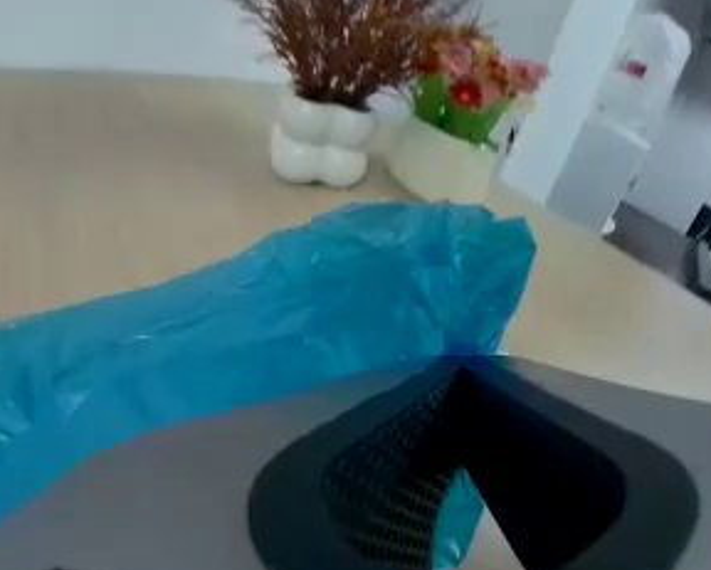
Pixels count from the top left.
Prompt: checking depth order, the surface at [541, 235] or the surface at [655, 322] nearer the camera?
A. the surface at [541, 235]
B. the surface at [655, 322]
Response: B

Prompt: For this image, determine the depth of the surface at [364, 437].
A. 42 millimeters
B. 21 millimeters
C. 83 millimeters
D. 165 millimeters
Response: C

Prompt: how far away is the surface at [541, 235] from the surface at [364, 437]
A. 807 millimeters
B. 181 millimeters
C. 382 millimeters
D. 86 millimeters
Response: C

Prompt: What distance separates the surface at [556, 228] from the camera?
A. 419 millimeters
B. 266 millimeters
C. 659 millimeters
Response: A

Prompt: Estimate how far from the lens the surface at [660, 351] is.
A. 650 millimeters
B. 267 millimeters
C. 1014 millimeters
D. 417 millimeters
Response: B

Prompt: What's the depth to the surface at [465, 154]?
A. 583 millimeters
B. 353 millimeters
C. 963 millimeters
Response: B

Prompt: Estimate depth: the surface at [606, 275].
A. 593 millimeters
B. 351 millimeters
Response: B

